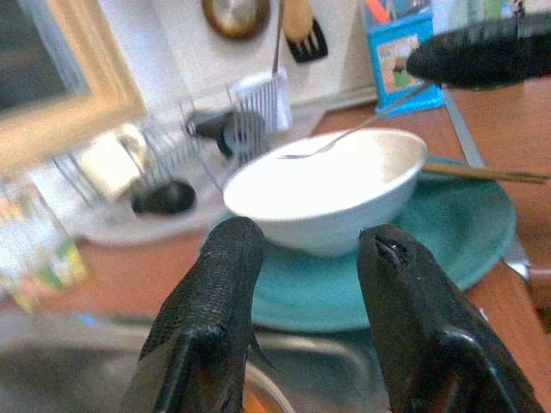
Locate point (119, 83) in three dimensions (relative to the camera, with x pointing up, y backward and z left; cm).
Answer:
(23.7, -66.7, 30.2)

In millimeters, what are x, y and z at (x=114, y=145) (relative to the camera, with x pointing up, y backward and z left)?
(84, -480, 223)

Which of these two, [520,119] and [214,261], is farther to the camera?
[520,119]

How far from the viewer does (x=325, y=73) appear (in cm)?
72.8

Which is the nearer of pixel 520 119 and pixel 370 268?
pixel 370 268

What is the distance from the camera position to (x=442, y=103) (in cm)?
56.1

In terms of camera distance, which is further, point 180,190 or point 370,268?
point 180,190

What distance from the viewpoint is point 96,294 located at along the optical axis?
1.154 feet

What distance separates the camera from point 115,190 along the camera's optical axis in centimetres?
48.2

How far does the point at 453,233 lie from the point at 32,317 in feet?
1.271

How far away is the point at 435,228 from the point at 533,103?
0.324 m

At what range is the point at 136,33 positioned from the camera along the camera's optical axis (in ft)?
2.299

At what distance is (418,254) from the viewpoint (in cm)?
7.6

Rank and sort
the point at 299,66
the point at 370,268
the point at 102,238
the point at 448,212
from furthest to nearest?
1. the point at 299,66
2. the point at 102,238
3. the point at 448,212
4. the point at 370,268

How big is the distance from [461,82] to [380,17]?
47.6cm

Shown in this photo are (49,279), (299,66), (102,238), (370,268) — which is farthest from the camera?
(299,66)

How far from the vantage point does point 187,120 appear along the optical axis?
609 mm

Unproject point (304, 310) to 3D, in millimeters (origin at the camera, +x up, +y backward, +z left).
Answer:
(-66, -223, -18)

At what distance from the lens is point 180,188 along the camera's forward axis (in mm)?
392

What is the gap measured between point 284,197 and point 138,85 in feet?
1.707

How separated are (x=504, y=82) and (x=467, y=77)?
1.7cm

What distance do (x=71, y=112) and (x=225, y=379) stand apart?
65.2 cm

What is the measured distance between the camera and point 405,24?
531mm
